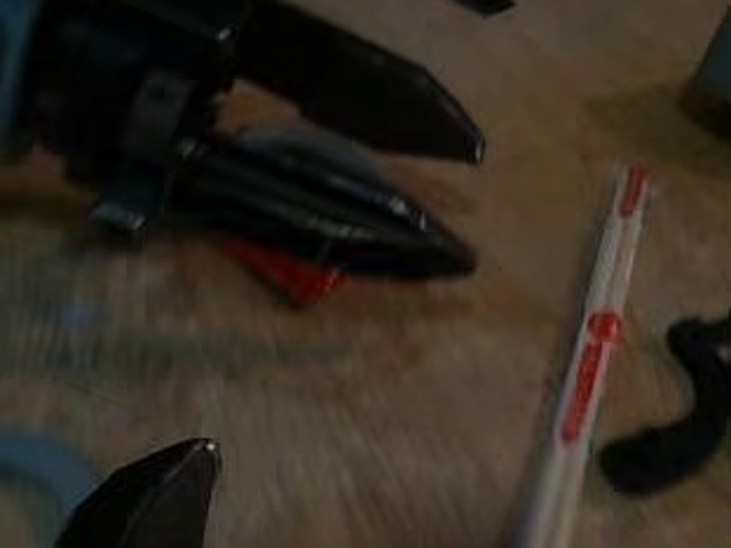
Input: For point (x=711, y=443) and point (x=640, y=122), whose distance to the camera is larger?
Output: Point (x=640, y=122).
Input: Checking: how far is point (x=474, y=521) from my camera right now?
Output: Approx. 20.7 centimetres.
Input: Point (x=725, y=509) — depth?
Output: Approx. 21.2 centimetres.
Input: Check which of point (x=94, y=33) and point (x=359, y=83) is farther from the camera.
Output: Point (x=359, y=83).
